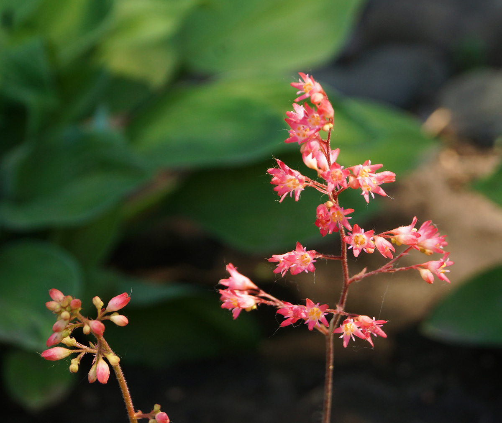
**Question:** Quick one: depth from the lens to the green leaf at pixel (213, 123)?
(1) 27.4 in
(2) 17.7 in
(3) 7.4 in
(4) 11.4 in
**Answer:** 2

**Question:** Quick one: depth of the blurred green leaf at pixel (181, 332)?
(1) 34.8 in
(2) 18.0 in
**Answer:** 2

